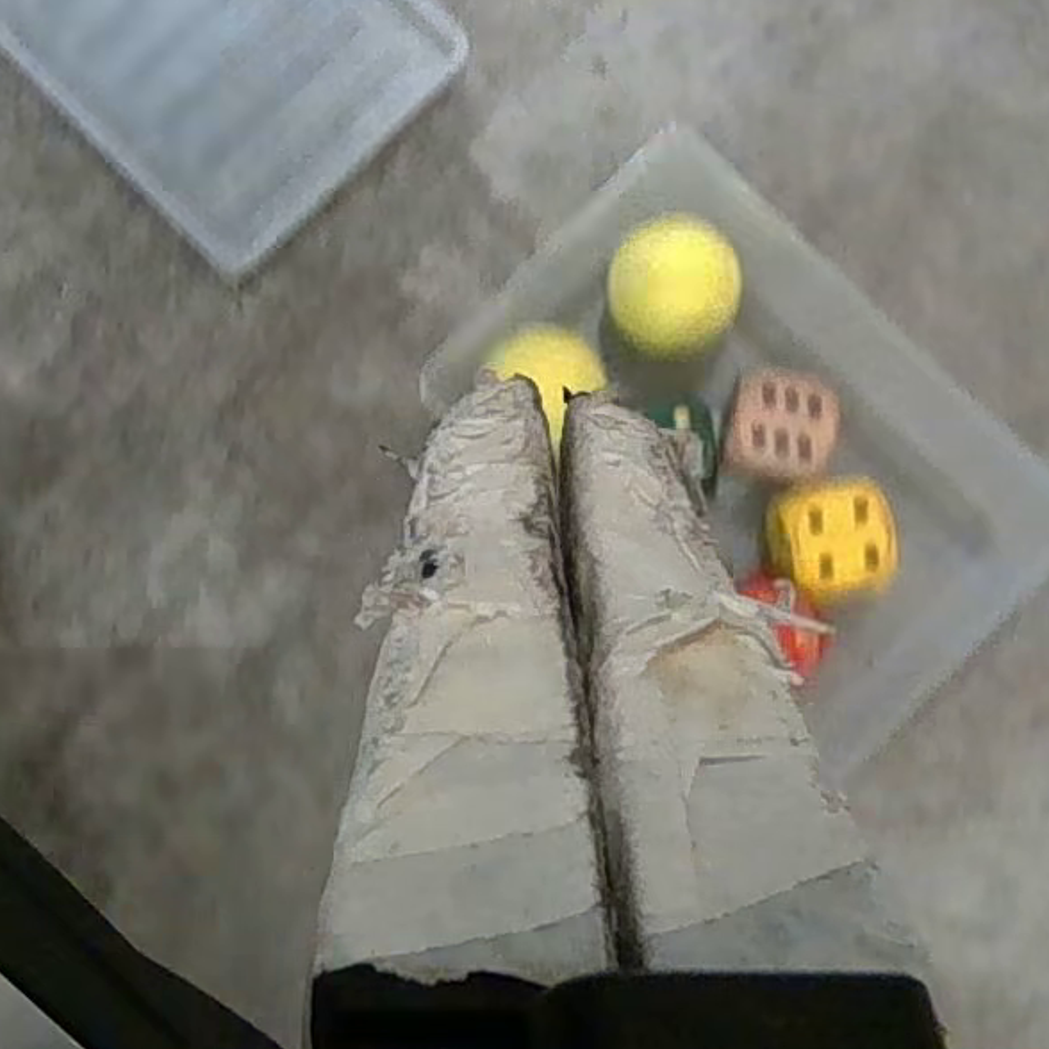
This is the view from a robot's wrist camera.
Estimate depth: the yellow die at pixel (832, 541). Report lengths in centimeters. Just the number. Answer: 53.2
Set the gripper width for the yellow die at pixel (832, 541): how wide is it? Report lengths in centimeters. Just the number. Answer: 5.8
